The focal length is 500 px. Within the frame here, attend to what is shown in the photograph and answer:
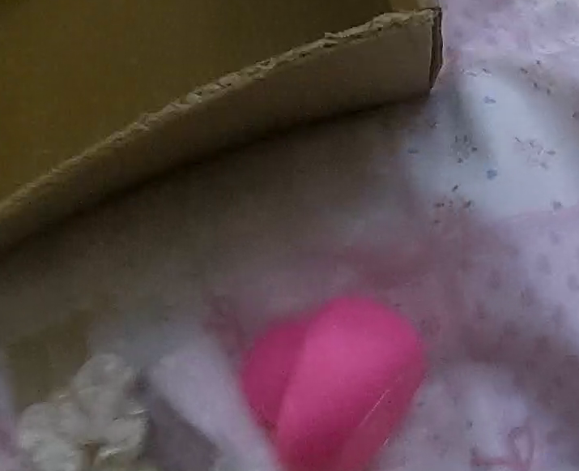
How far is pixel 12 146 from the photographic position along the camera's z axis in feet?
0.680

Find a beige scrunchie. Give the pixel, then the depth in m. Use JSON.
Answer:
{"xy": [83, 431], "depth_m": 0.130}

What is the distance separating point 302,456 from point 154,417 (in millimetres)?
70

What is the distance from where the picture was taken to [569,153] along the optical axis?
11.2 cm

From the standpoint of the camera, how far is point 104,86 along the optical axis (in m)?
0.191

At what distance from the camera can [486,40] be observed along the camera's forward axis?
14.7 cm

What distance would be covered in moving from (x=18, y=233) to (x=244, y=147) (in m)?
0.077

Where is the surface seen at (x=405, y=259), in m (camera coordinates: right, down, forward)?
(0.029, 0.005, 0.123)

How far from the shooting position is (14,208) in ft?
0.340

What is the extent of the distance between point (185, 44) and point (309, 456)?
0.500ft

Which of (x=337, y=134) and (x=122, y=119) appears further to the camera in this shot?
(x=122, y=119)

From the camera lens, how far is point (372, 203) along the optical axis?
0.430ft

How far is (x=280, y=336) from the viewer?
12.4 cm

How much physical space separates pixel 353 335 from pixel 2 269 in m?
0.169

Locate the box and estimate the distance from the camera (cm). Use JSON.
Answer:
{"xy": [125, 139], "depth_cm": 8.8}

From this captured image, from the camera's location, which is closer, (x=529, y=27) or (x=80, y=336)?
(x=529, y=27)

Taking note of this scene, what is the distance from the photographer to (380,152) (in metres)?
0.135

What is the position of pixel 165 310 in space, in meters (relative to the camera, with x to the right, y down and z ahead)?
(-0.040, 0.023, 0.156)

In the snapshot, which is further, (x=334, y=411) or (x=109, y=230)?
(x=109, y=230)
